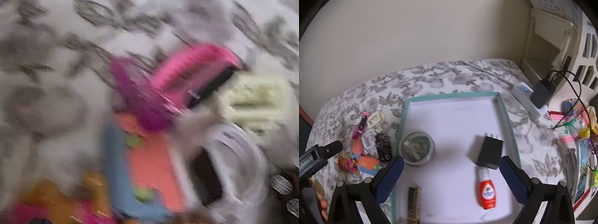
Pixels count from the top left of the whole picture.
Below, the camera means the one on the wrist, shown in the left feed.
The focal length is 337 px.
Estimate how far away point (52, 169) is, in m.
0.213
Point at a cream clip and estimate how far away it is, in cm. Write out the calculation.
Position in the image: (254, 100)
Edge pixels: (244, 129), (267, 74)
Size in pixels = sqrt((267 - 244)**2 + (129 - 74)**2) = 60 px
Real size ~ 4.5 cm
Distance = focal length * real size / size in pixels = 337 * 4.5 / 60 = 25.3 cm
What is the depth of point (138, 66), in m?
0.260
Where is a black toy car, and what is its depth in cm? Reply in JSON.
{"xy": [294, 214], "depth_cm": 20.0}
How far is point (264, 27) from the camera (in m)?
0.313
